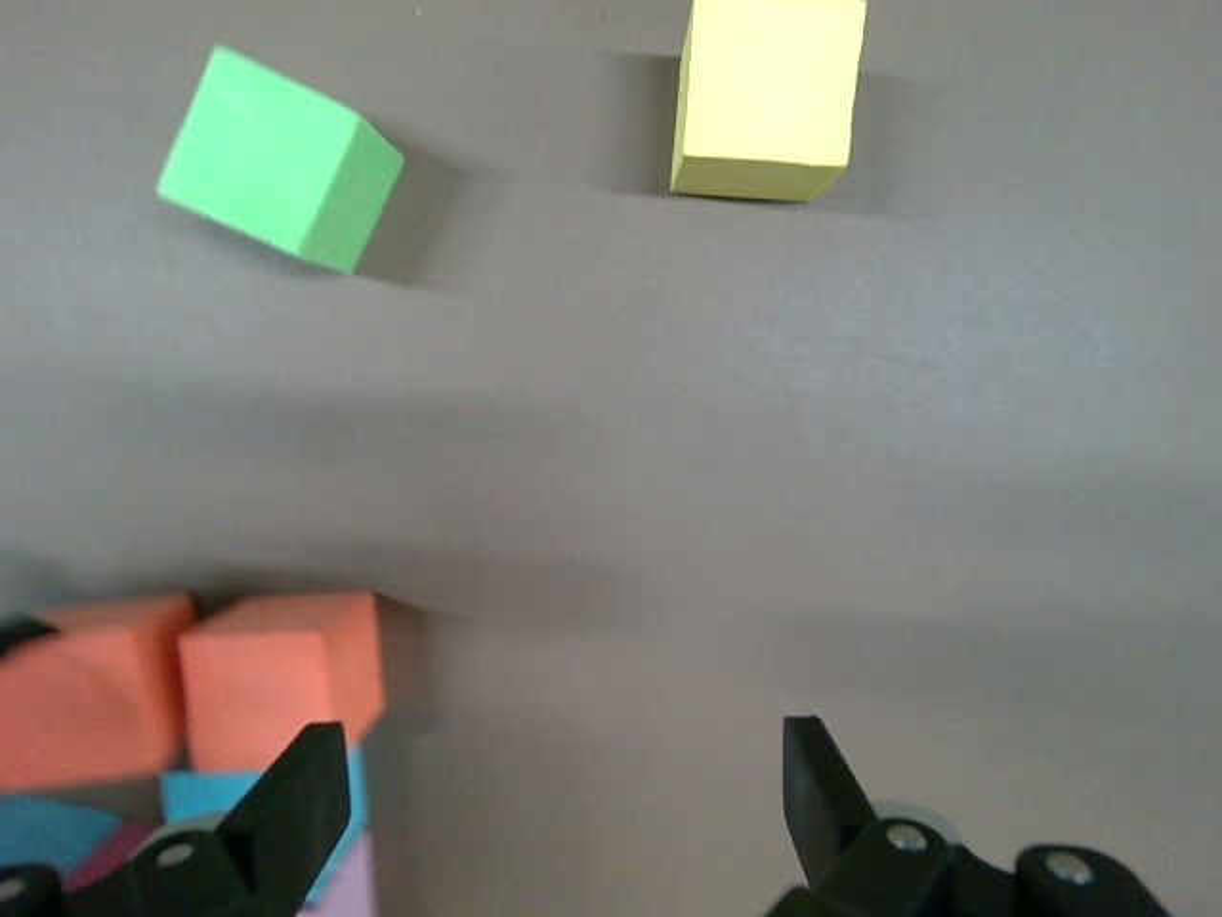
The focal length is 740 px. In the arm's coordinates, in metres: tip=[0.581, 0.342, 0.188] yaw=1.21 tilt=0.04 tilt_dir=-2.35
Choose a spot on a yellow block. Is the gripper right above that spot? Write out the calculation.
Yellow block: pixel (770, 65)
Going straight down, the gripper lands at: (603, 546)
Offset right in the picture ~ 0.068 m
Offset up in the picture ~ 0.194 m
Picture right, in the arm's axes = (cos(yaw), sin(yaw)) = (cos(1.21), sin(1.21)) = (0.353, 0.936)
Picture up, in the arm's axes = (-sin(yaw), cos(yaw)) = (-0.936, 0.353)
Move = offset right * picture right + offset up * picture up = 0.068 * (0.353, 0.936) + 0.194 * (-0.936, 0.353) = (-0.158, 0.132) m
Target = tip + move = (0.581, 0.342) + (-0.158, 0.132) = (0.423, 0.474) m
Distance to move = sqrt((-0.158)**2 + 0.132**2) = 0.206 m
Lined up (within 0.02 m)? 0.206 >= 0.02, so no
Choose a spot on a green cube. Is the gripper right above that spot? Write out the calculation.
Green cube: pixel (273, 161)
Going straight down, the gripper lands at: (603, 546)
Offset right in the picture ~ -0.120 m
Offset up in the picture ~ 0.163 m
Picture right, in the arm's axes = (cos(yaw), sin(yaw)) = (cos(1.21), sin(1.21)) = (0.353, 0.936)
Picture up, in the arm's axes = (-sin(yaw), cos(yaw)) = (-0.936, 0.353)
Move = offset right * picture right + offset up * picture up = -0.120 * (0.353, 0.936) + 0.163 * (-0.936, 0.353) = (-0.195, -0.055) m
Target = tip + move = (0.581, 0.342) + (-0.195, -0.055) = (0.386, 0.287) m
Distance to move = sqrt((-0.195)**2 + (-0.055)**2) = 0.203 m
Lined up (within 0.02 m)? 0.203 >= 0.02, so no
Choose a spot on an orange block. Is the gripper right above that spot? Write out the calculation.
Orange block: pixel (90, 692)
Going straight down, the gripper lands at: (603, 546)
Offset right in the picture ~ -0.207 m
Offset up in the picture ~ -0.045 m
Picture right, in the arm's axes = (cos(yaw), sin(yaw)) = (cos(1.21), sin(1.21)) = (0.353, 0.936)
Picture up, in the arm's axes = (-sin(yaw), cos(yaw)) = (-0.936, 0.353)
Move = offset right * picture right + offset up * picture up = -0.207 * (0.353, 0.936) + (-0.045) * (-0.936, 0.353) = (-0.031, -0.210) m
Target = tip + move = (0.581, 0.342) + (-0.031, -0.210) = (0.550, 0.132) m
Distance to move = sqrt((-0.031)**2 + (-0.210)**2) = 0.212 m
Lined up (within 0.02 m)? 0.212 >= 0.02, so no
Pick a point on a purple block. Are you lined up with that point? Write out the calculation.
Purple block: pixel (350, 887)
Going straight down, the gripper lands at: (603, 546)
Offset right in the picture ~ -0.122 m
Offset up in the picture ~ -0.161 m
Picture right, in the arm's axes = (cos(yaw), sin(yaw)) = (cos(1.21), sin(1.21)) = (0.353, 0.936)
Picture up, in the arm's axes = (-sin(yaw), cos(yaw)) = (-0.936, 0.353)
Move = offset right * picture right + offset up * picture up = -0.122 * (0.353, 0.936) + (-0.161) * (-0.936, 0.353) = (0.108, -0.171) m
Target = tip + move = (0.581, 0.342) + (0.108, -0.171) = (0.689, 0.171) m
Distance to move = sqrt(0.108**2 + (-0.171)**2) = 0.202 m
Lined up (within 0.02 m)? 0.202 >= 0.02, so no
